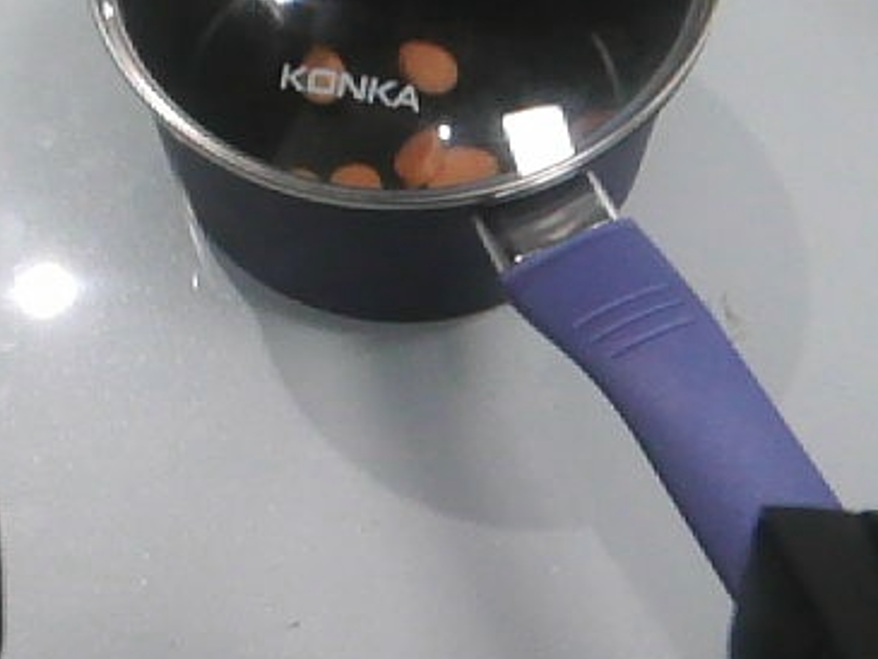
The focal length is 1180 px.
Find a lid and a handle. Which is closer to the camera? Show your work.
Lid: pixel (357, 44), depth ≈ 36.2 cm
Handle: pixel (597, 292), depth ≈ 27.9 cm
Compare the depths: 27.9 < 36.2
Answer: handle
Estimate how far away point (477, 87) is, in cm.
34.7
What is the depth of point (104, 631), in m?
0.336
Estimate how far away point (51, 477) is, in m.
0.356
